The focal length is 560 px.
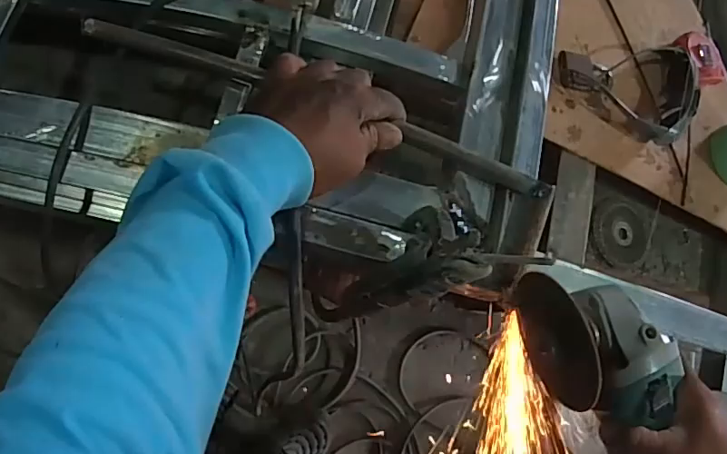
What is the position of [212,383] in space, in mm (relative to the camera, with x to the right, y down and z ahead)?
(-82, 81, 284)

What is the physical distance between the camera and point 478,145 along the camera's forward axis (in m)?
0.44

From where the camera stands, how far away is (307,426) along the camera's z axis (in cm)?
111.6

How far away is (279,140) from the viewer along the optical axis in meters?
0.33

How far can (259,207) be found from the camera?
0.31 m

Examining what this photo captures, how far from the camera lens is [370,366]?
1.22 m

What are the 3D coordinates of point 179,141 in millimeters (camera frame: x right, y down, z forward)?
(-133, -65, 388)

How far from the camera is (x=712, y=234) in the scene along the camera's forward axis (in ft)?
2.25

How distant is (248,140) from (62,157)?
14.4 cm

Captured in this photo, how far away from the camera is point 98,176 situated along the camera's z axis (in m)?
0.36

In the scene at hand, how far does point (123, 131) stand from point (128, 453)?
0.25 m

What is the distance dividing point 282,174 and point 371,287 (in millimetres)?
124

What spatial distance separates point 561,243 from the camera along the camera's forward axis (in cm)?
57.2

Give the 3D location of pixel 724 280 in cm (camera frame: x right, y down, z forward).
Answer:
(51.4, 5.9, 67.9)

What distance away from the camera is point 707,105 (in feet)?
2.10
